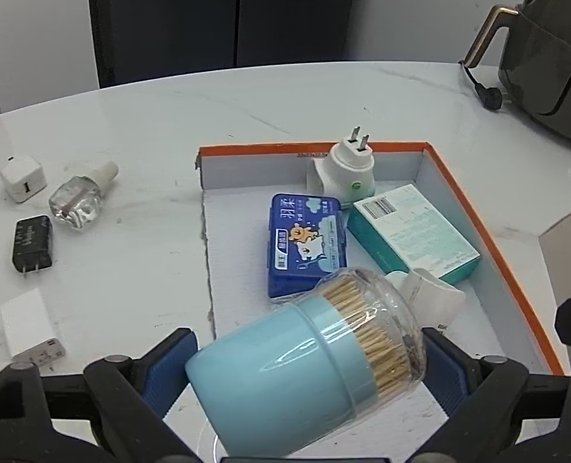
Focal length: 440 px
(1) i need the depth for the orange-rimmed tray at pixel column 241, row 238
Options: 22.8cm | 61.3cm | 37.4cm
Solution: 37.4cm
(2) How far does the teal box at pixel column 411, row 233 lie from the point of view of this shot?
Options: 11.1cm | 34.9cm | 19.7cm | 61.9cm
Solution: 34.9cm
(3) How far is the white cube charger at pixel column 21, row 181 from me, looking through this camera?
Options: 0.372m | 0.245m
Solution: 0.372m
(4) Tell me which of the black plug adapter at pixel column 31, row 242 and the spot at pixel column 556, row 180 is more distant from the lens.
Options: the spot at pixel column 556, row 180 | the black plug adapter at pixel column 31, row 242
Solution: the spot at pixel column 556, row 180
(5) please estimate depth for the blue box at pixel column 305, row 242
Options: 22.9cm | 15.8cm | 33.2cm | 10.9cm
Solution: 33.2cm
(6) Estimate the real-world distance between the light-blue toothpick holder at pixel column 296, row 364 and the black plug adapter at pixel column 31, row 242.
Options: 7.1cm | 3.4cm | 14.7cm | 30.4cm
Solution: 30.4cm
